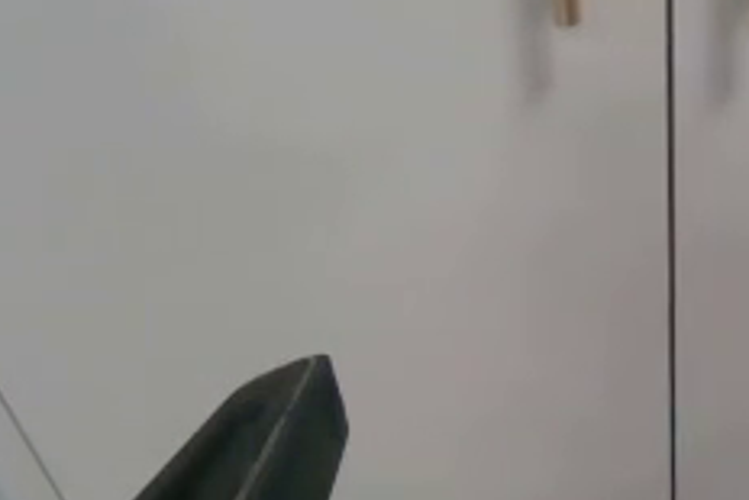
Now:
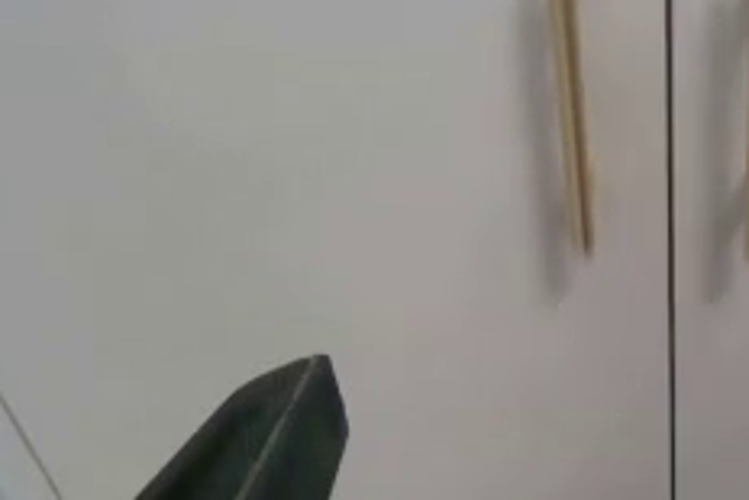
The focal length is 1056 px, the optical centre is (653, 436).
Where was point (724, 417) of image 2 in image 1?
[730, 263]
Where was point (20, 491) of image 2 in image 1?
out of view
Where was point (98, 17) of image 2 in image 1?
out of view
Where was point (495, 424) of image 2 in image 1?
[472, 273]
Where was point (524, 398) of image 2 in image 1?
[504, 240]
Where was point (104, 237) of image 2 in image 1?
[23, 36]
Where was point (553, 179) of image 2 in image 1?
out of view
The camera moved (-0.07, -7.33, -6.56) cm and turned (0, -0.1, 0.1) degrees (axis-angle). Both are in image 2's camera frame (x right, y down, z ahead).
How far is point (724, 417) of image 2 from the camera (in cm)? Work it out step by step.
Same point in image 1: (730, 263)
Lens distortion: small
Corrected for the turn = (730, 263) rotated by (0, 0.1, -0.1) degrees = (732, 263)
Disparity in y = 263 − 417 = -154 px
Pixels from centre = 263 − 436 = -173 px
Depth = (focal length × move down − pixels from centre × move ahead) / disparity = (1056 × (-7.33) − (-173) × (-6.56)) / (-154) = (-7740.48 − 1134.88) / (-154) = -8875.36 / (-154) = 57.6 cm
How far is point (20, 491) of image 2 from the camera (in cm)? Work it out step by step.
Same point in image 1: out of view, so can't triangulate
Estimated depth ≈ 64.4 cm
